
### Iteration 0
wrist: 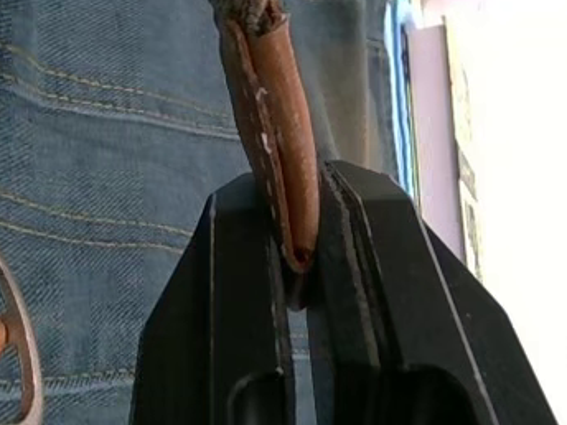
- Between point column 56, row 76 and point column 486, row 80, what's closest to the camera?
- Point column 56, row 76.
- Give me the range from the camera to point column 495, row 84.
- Roughly 65.9 cm.
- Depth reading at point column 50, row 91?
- Roughly 15.9 cm.
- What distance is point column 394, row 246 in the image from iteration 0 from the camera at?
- Roughly 7.0 cm.

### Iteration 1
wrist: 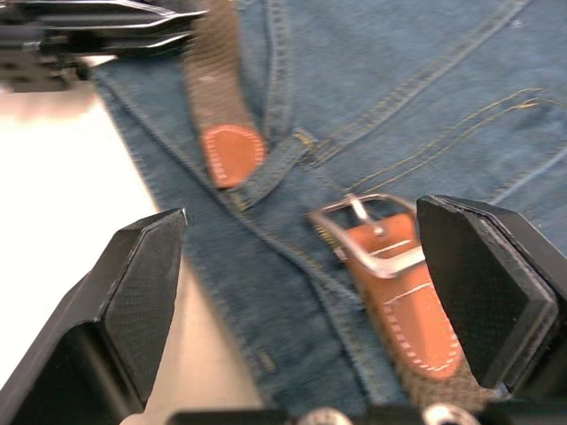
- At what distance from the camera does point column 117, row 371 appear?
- Roughly 6.3 cm.

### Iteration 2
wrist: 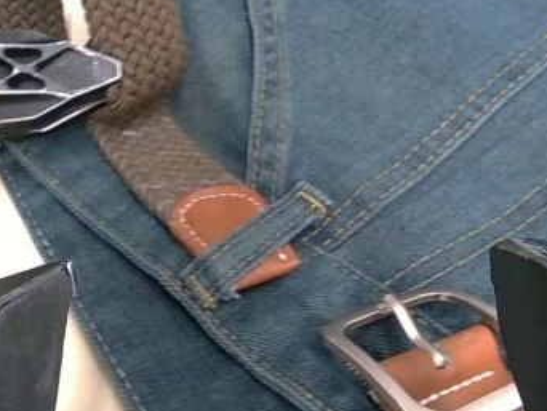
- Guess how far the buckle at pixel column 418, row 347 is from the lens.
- Roughly 14.9 cm.
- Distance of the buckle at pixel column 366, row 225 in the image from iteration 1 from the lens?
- Roughly 13.5 cm.
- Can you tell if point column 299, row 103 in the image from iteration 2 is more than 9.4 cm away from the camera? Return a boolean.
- True
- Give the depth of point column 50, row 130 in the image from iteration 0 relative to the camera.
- Roughly 15.7 cm.
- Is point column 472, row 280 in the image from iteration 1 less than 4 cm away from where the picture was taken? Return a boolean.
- False
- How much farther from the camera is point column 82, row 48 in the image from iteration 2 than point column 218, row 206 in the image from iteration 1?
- 4.1 cm.
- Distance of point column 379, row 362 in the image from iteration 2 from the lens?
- Roughly 14.6 cm.
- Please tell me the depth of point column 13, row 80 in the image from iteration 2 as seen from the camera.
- Roughly 18.5 cm.
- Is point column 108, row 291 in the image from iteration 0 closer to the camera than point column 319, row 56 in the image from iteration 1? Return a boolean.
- True
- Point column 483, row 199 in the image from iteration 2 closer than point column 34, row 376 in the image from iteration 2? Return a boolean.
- False
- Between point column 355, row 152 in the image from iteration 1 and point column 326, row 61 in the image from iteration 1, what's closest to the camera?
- Point column 355, row 152 in the image from iteration 1.
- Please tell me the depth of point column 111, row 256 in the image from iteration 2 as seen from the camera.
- Roughly 19.0 cm.
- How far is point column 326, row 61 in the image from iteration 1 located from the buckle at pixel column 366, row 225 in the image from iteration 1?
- Roughly 11.5 cm.
